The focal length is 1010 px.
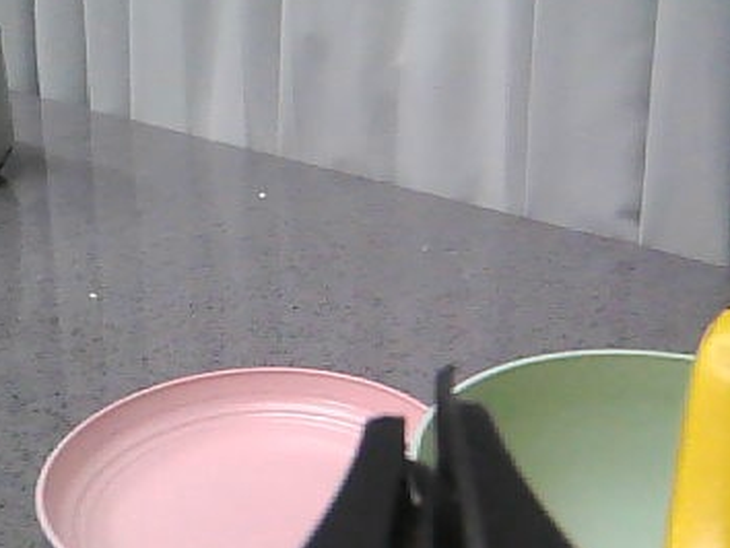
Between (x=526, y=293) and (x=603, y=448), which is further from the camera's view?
(x=526, y=293)

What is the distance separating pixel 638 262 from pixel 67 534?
0.541m

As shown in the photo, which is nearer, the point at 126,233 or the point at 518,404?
the point at 518,404

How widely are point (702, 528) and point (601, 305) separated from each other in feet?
1.245

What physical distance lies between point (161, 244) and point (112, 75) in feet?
1.704

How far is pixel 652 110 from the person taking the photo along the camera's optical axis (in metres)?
0.839

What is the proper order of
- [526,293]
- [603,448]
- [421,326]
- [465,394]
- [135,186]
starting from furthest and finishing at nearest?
[135,186]
[526,293]
[421,326]
[603,448]
[465,394]

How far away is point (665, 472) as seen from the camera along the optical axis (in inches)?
17.62

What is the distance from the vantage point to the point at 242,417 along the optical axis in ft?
1.858

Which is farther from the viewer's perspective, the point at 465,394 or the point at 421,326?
the point at 421,326

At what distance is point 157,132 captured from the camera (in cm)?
123.9

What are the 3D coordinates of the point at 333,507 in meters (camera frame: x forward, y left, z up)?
(0.093, 0.003, -0.021)

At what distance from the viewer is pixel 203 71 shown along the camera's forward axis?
47.14 inches

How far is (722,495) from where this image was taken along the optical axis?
0.389 meters

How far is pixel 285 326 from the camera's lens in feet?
2.325

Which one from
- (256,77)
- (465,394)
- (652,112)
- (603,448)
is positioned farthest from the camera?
(256,77)

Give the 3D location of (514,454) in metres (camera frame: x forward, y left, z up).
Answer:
(0.435, -0.064, -0.076)

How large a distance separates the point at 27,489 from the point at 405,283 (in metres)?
0.349

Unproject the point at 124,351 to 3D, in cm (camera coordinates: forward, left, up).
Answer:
(66.9, 15.5, -4.9)

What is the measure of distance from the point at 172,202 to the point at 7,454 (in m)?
0.450

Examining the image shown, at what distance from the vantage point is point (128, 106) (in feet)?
4.266

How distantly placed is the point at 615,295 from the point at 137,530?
1.411ft

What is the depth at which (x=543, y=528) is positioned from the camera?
8.8cm
